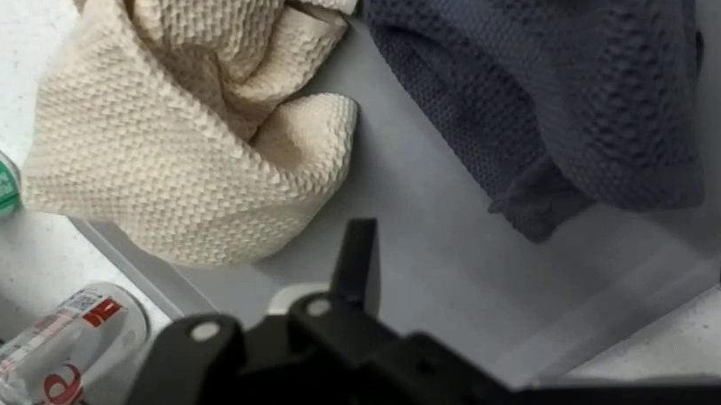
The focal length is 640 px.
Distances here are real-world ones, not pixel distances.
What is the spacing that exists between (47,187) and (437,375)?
284mm

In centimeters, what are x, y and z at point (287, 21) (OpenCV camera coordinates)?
(-3.3, -8.3, 29.7)

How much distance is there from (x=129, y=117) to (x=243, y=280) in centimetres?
16.0

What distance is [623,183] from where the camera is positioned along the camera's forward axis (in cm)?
19.3

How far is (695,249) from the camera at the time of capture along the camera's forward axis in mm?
288

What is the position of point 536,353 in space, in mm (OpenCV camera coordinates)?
(96, 82, 345)

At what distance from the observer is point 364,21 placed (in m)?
0.31

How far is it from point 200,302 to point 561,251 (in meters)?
0.24

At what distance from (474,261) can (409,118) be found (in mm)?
86

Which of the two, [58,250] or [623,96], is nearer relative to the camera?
[623,96]

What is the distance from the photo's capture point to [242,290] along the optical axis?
1.378ft

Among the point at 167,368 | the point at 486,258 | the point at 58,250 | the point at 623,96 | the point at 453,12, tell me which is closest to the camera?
the point at 167,368

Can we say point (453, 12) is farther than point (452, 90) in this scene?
No

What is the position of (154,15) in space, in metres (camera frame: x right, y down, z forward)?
(-0.082, -0.075, 0.265)

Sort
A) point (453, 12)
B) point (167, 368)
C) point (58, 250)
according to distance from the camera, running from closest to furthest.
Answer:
point (167, 368), point (453, 12), point (58, 250)

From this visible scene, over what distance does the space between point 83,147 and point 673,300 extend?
0.914 ft

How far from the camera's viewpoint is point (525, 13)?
8.13 inches

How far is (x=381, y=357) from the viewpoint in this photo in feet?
0.31

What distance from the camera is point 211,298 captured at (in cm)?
43.5

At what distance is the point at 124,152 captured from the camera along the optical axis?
0.29 m

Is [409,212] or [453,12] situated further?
[409,212]

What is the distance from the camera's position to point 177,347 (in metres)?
0.11

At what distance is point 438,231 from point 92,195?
6.67 inches
